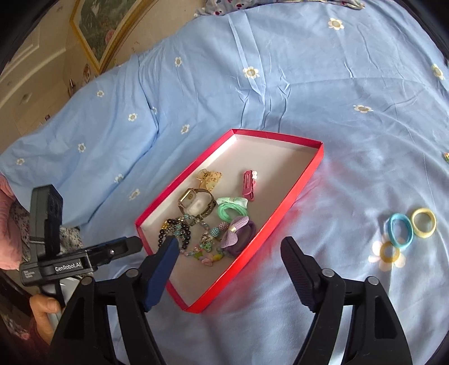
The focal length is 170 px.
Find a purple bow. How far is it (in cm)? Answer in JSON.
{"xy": [229, 238], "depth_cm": 18.5}
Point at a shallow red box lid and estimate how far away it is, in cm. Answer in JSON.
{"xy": [284, 161], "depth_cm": 26.7}
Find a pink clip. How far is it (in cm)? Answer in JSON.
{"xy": [248, 181], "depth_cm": 25.7}
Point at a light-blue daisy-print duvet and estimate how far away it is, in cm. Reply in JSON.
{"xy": [300, 74], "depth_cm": 35.8}
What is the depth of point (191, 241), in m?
0.238
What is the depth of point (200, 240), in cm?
22.3
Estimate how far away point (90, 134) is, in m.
0.592
